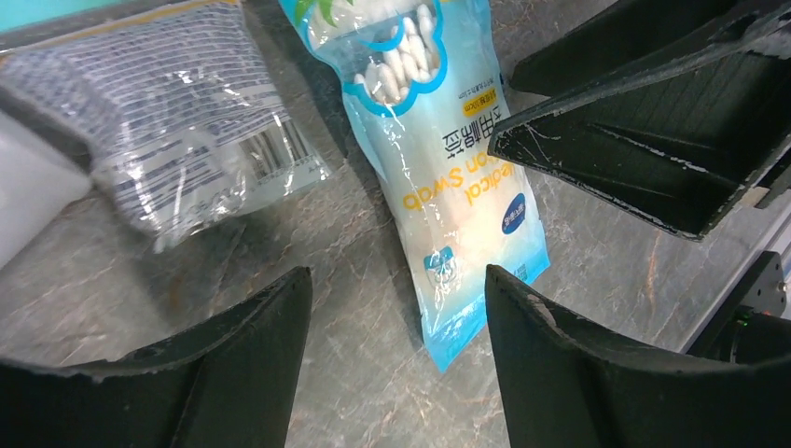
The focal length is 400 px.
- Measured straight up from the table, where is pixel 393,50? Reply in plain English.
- Its height is 20 millimetres.
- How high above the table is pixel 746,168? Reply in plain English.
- Its height is 102 millimetres.
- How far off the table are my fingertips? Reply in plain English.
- The drop is 27 millimetres.
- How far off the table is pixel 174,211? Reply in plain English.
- It's 24 millimetres up.
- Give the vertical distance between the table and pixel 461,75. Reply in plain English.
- It's 19 millimetres up.
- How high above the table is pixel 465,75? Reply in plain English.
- Its height is 19 millimetres.
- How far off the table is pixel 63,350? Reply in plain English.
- It's 0 millimetres up.
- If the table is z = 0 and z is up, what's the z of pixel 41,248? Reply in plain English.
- Its height is 0 millimetres.
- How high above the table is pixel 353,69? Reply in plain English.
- Its height is 19 millimetres.
